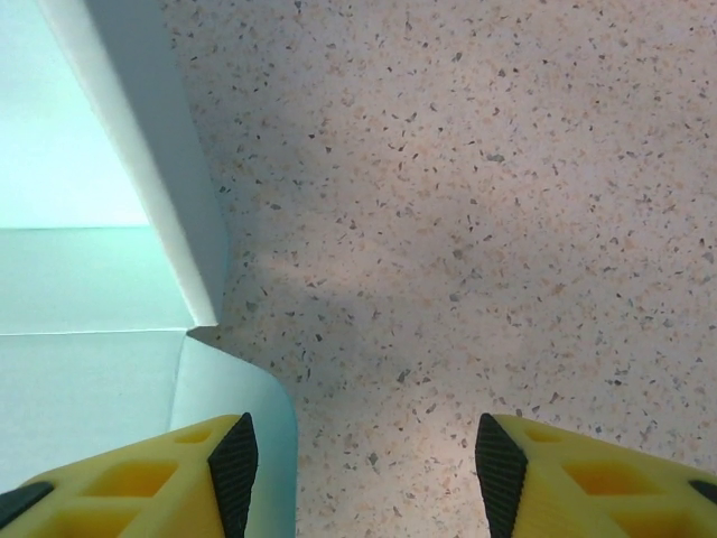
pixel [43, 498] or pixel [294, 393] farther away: pixel [294, 393]
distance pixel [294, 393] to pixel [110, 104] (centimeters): 11.7
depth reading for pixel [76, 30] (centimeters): 6.2
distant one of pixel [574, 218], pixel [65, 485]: pixel [574, 218]
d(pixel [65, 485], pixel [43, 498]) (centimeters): 0.3
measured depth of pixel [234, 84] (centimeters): 17.4
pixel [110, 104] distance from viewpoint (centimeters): 7.1
